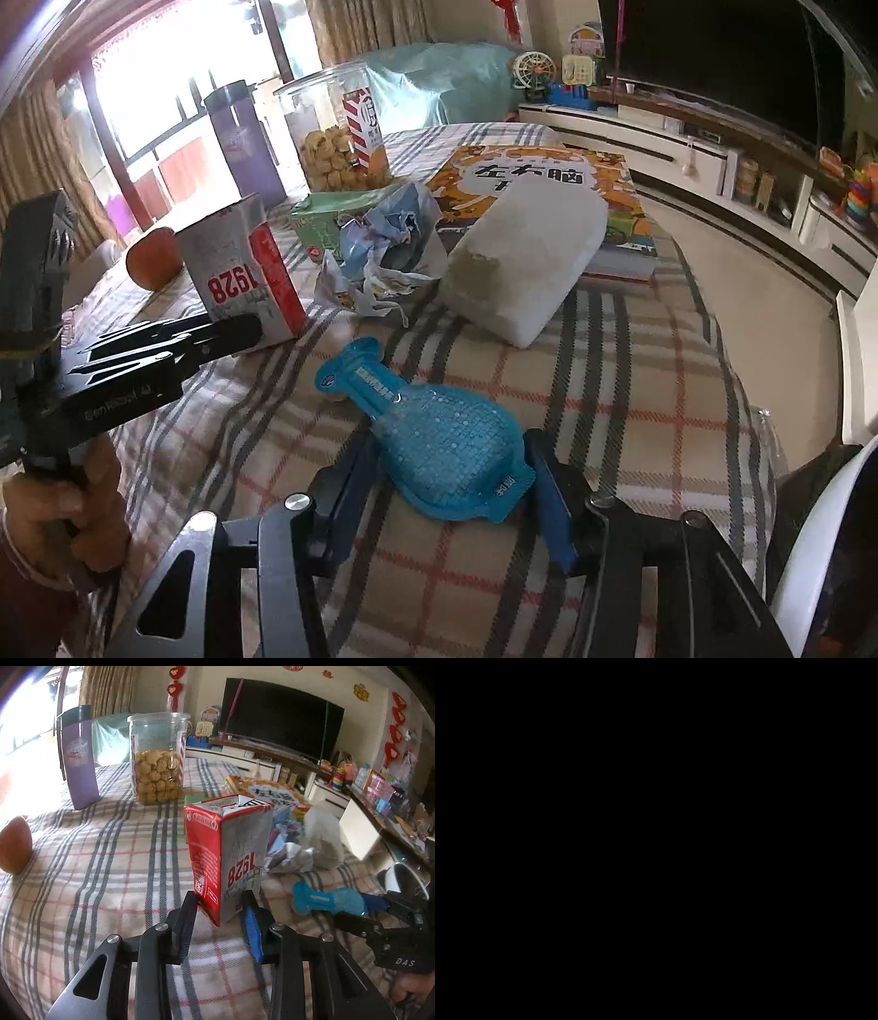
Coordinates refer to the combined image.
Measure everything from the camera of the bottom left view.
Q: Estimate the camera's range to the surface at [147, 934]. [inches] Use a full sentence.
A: In camera coordinates, the surface at [147, 934] has a depth of 2.6 in.
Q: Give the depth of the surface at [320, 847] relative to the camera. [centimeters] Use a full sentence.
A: Looking through the camera, the surface at [320, 847] is about 15.8 cm away.
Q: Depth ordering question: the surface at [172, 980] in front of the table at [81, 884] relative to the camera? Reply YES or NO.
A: YES
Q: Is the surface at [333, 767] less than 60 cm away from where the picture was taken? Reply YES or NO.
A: NO
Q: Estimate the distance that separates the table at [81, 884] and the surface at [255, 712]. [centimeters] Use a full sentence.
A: Taking depth into account, the table at [81, 884] and the surface at [255, 712] are 179.6 cm apart.
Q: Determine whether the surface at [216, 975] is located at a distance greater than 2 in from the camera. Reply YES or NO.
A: YES
